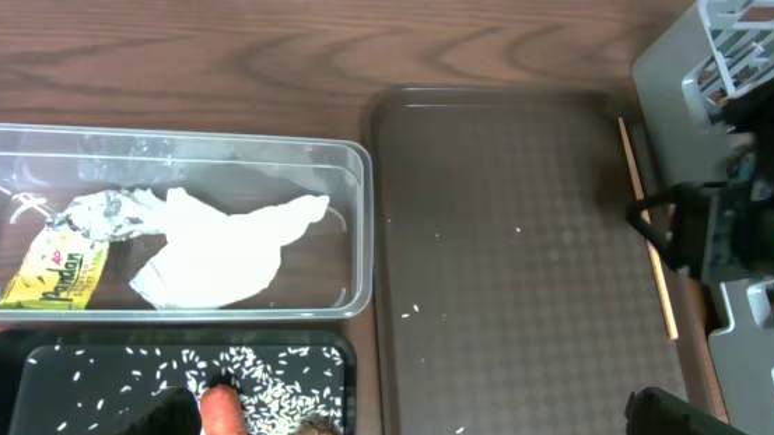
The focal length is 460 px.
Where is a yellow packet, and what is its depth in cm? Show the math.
Position in the image: (53, 284)
Edges: (21, 264), (95, 287)
Apparent span = √((95 − 21)² + (287 − 264)²) = 77 px
True span ≈ 5.7 cm
Depth = focal length × true span / apparent span = 460 × 5.7 / 77 = 34.1 cm
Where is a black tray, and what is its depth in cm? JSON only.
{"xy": [28, 393], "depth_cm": 34.7}
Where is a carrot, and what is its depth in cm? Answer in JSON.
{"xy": [221, 407], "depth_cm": 33.9}
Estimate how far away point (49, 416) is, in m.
0.34
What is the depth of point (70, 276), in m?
0.33
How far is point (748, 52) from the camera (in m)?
0.52
